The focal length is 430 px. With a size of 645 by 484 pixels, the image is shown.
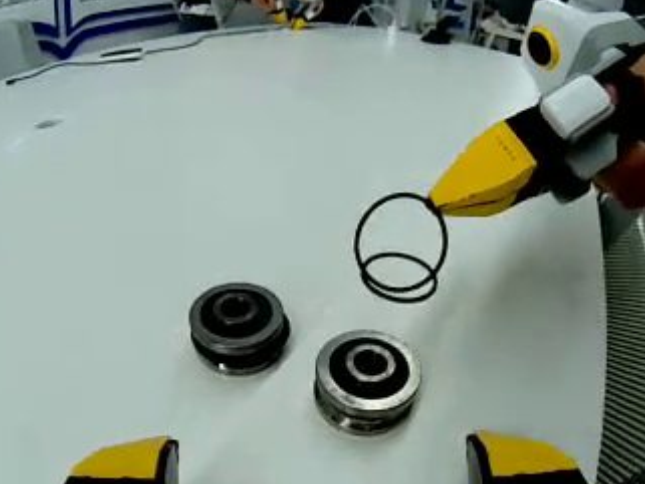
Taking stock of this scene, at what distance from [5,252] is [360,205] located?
10.02 inches

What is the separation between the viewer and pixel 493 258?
260mm

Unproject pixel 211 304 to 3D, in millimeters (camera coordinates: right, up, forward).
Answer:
(-49, -28, 183)

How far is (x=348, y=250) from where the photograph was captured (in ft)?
0.846

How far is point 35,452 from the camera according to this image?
12.6cm

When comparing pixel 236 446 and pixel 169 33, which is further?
pixel 169 33

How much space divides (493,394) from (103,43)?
2.632 metres

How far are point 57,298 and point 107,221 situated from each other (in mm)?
80

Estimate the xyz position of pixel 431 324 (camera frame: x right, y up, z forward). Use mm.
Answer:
(55, -41, 207)

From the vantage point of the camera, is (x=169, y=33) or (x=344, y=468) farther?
(x=169, y=33)

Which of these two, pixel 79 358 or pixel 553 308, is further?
pixel 553 308

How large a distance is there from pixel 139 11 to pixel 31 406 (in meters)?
2.698

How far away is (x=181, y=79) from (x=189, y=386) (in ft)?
1.966

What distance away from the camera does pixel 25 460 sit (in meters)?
0.121

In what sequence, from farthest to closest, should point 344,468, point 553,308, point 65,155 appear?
1. point 65,155
2. point 553,308
3. point 344,468

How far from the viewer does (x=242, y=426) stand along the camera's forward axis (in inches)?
6.01

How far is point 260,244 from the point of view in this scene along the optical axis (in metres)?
0.257

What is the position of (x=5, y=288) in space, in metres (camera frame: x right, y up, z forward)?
(-0.189, -0.027, 0.201)

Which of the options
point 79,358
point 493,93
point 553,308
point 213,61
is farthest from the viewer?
point 213,61

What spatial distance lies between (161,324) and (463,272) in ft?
0.564

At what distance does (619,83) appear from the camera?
0.533ft

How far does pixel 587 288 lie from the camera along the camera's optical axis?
237 mm

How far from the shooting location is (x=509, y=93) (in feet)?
2.377
